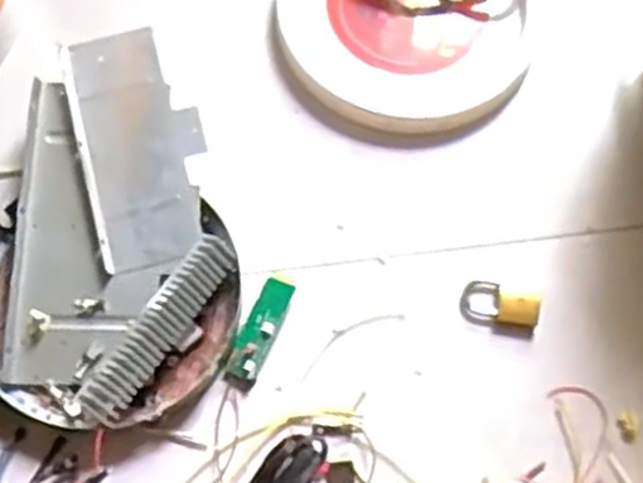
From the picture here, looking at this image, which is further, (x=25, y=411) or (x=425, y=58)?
(x=425, y=58)

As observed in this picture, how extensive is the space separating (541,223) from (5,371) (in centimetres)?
42.0

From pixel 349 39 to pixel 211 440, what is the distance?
345 millimetres

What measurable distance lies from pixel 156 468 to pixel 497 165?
1.158 ft

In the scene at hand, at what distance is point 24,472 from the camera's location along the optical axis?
695 millimetres

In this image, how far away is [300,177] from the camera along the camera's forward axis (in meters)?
0.765

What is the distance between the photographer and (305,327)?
0.731m

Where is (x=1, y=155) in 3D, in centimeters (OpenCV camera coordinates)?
(-26.1, -7.0, 79.7)

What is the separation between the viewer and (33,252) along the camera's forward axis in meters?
0.732

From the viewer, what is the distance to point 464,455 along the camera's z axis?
0.704 m

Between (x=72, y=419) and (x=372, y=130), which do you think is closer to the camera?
(x=72, y=419)

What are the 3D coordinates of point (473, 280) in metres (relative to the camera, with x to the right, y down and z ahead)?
(0.117, 0.030, 0.742)

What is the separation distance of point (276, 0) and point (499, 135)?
22.1 centimetres

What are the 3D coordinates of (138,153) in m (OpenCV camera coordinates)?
(-0.142, -0.069, 0.754)

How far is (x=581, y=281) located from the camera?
74.2 cm

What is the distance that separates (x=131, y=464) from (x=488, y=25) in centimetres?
45.7

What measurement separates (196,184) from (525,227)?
10.26 inches

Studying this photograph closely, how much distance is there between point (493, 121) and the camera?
797 mm

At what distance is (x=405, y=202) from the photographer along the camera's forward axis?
0.771 metres

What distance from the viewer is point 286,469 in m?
0.687

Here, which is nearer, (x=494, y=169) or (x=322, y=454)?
(x=322, y=454)
